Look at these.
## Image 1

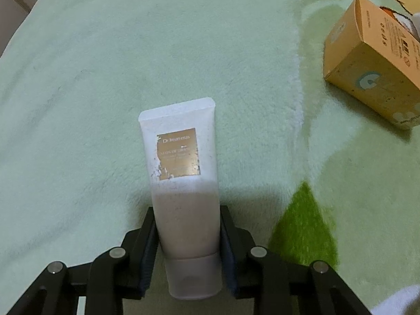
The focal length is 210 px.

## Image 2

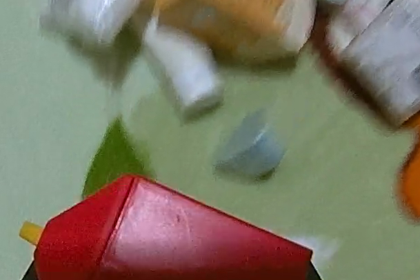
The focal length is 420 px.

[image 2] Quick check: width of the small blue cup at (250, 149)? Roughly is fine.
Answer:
Approximately 34 millimetres
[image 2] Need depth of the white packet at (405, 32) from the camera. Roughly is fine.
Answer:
Approximately 219 millimetres
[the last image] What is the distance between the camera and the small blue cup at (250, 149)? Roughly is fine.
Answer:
Approximately 230 millimetres
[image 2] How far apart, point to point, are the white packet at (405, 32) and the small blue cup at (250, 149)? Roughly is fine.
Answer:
Approximately 120 millimetres
